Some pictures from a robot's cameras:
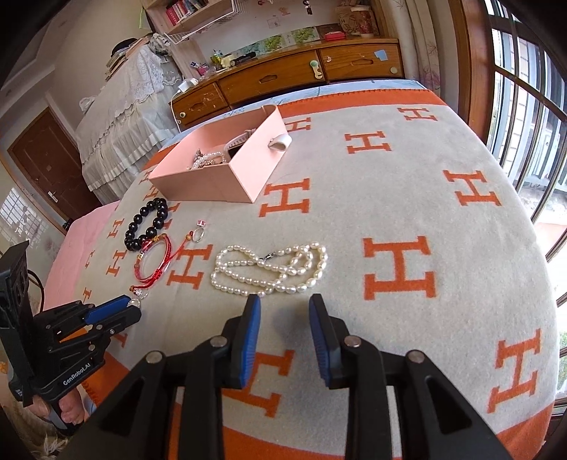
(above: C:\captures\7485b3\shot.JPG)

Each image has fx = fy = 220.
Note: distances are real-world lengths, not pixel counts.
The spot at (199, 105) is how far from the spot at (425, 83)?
42.8 inches

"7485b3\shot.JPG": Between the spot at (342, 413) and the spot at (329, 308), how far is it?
2.6 inches

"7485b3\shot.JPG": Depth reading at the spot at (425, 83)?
22.1 inches

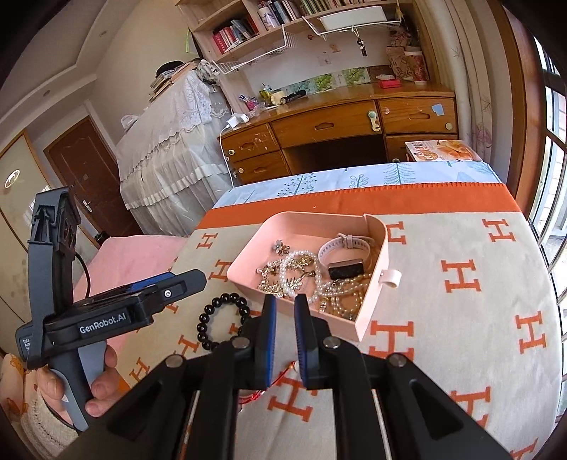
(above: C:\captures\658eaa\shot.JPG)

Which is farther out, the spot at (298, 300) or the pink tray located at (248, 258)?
the pink tray located at (248, 258)

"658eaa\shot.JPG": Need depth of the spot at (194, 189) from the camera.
51.6 inches

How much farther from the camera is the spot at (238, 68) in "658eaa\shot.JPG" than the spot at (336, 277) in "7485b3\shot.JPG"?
31.1 inches

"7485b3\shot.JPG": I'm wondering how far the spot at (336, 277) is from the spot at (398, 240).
2.0 inches

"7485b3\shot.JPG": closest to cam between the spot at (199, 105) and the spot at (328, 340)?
the spot at (328, 340)

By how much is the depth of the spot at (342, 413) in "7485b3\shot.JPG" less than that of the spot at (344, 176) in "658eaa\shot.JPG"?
12.9 inches

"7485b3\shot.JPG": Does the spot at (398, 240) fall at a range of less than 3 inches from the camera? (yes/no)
no

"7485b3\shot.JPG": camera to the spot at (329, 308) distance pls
5.0 inches

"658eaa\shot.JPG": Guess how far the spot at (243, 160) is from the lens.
44.4 inches

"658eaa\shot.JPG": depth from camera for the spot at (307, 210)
14.7 inches

